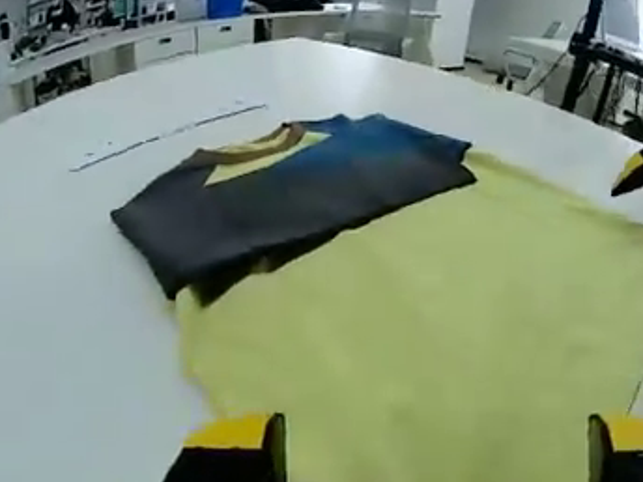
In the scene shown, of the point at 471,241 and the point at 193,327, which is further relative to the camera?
the point at 471,241

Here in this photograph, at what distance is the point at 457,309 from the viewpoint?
22.1 centimetres

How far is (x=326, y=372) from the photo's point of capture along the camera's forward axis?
19.0cm

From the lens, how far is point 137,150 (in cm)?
44.7

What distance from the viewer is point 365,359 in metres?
0.195

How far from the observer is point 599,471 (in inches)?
2.94

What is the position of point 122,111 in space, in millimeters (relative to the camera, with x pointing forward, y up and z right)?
(599, 217, -360)

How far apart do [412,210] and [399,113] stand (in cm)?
25.9

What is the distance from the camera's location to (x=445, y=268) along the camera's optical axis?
251mm

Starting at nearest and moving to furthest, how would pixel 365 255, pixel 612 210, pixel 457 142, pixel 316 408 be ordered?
pixel 316 408 < pixel 365 255 < pixel 612 210 < pixel 457 142

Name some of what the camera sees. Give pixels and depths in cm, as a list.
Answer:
- folded garment (294, 197): 32.1 cm
- yellow template (443, 355): 19.4 cm

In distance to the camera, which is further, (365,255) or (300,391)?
(365,255)

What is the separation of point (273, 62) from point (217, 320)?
0.755m

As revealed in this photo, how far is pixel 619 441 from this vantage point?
2.90 inches

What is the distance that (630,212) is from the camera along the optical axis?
309 mm

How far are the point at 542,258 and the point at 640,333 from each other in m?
0.093

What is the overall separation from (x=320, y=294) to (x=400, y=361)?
0.066m

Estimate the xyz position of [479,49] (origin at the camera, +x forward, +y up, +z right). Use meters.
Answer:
(4.620, 2.658, 1.993)
